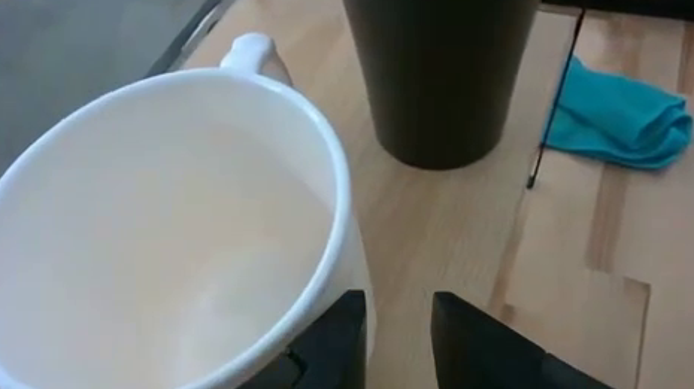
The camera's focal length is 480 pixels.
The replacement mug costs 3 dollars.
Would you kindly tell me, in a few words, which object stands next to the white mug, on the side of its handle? a black cup
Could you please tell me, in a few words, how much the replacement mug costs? 3 dollars
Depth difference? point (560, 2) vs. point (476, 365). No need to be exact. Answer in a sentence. Subtracting the depth of point (476, 365) from that of point (560, 2) gives 413 mm.
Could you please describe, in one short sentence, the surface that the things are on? The things are on a light wooden surface.
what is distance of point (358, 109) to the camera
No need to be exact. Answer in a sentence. The camera is separated from point (358, 109) by 238 mm.
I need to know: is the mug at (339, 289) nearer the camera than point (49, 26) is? Yes
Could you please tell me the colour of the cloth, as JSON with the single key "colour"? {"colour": "teal"}
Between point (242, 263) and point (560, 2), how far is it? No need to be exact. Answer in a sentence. distance from point (560, 2) to point (242, 263) is roughly 456 mm
